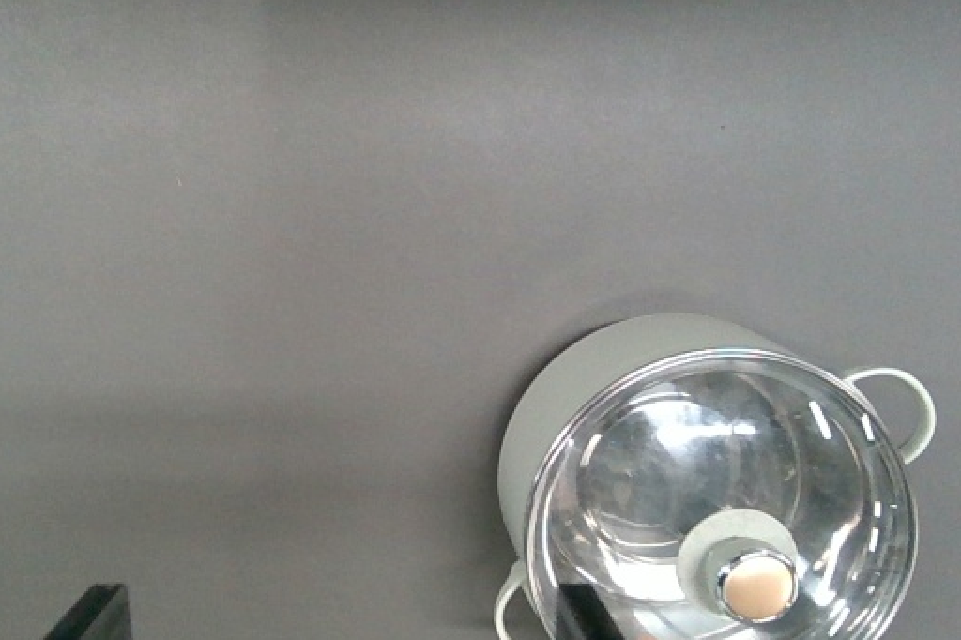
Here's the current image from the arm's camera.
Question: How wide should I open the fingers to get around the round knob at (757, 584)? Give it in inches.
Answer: In reality, the round knob at (757, 584) is 1.7 in wide.

